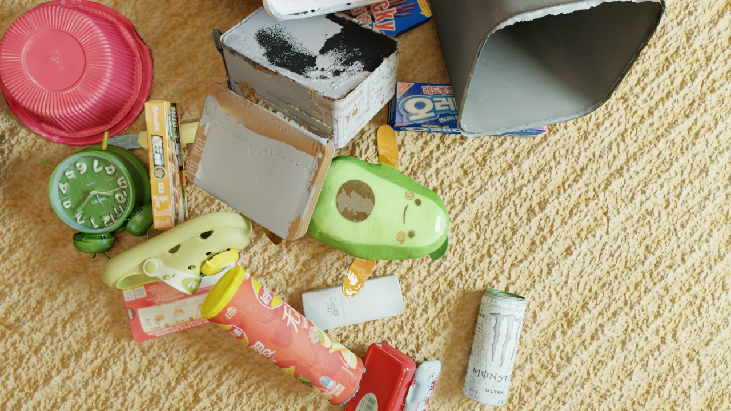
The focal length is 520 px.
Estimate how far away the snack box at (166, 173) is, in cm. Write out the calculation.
Edge pixels: (161, 101), (171, 228)
True size: about 15.9 cm
Size in pixels = sqrt((171 - 161)^2 + (228 - 101)^2) = 127 px
Depth = focal length * true size / size in pixels = 520 * 15.9 / 127 = 65.1 cm
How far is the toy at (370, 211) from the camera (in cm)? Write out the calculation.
Edge pixels: (376, 133), (446, 250)
True size: about 17.5 cm
Size in pixels = sqrt((446 - 376)^2 + (250 - 133)^2) = 136 px
Depth = focal length * true size / size in pixels = 520 * 17.5 / 136 = 66.9 cm
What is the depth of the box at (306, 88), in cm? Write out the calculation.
Edge pixels: (337, 13), (221, 201)
True size: about 25.8 cm
Size in pixels = sqrt((337 - 221)^2 + (201 - 13)^2) = 221 px
Depth = focal length * true size / size in pixels = 520 * 25.8 / 221 = 60.7 cm
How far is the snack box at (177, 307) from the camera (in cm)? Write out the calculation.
Edge pixels: (122, 294), (238, 263)
True size: about 15.8 cm
Size in pixels = sqrt((238 - 122)^2 + (294 - 263)^2) = 120 px
Depth = focal length * true size / size in pixels = 520 * 15.8 / 120 = 68.5 cm
